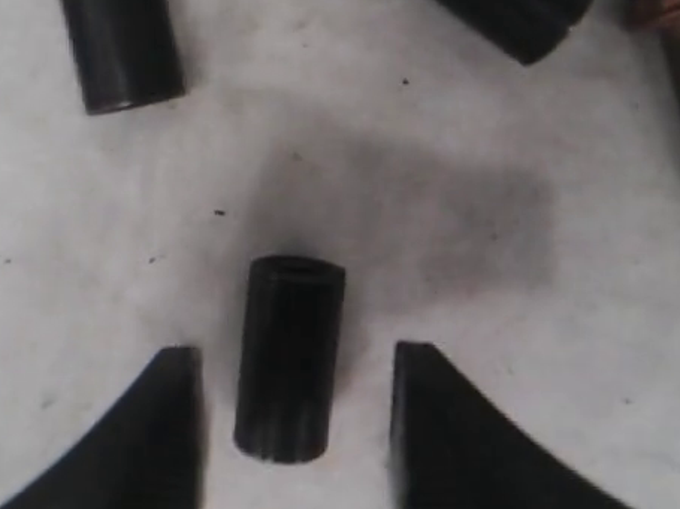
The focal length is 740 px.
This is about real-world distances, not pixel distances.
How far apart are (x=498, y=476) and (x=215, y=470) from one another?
0.321 feet

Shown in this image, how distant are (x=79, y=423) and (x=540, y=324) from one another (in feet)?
0.338

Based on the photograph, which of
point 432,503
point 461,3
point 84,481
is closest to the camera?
point 84,481

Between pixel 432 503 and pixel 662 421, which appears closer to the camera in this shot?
pixel 432 503

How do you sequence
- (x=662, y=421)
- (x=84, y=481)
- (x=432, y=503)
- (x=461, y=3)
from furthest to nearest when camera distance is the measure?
(x=662, y=421) > (x=461, y=3) > (x=432, y=503) > (x=84, y=481)

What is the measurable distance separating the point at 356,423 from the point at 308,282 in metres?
0.041

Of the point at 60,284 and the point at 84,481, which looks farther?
the point at 60,284

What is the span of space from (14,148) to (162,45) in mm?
41

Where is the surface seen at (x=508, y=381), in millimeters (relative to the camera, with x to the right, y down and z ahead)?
(37, 28, 170)

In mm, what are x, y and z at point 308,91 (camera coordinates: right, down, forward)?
(-7, -35, 154)

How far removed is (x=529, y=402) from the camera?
0.563 ft

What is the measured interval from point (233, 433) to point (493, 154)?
81 millimetres

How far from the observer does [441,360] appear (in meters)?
0.112

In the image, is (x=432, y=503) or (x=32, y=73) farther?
(x=32, y=73)

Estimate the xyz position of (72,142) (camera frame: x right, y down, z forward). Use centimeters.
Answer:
(-5.6, -2.3, 15.0)

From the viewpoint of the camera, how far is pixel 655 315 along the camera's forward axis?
171 millimetres

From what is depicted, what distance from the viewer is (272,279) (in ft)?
0.473

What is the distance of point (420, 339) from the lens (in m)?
0.167

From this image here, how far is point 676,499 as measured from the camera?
0.590 feet

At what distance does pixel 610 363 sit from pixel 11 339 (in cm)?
13.1

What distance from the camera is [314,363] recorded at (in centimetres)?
14.7

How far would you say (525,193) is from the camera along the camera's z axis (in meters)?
0.163

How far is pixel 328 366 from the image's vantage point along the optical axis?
15.0 cm
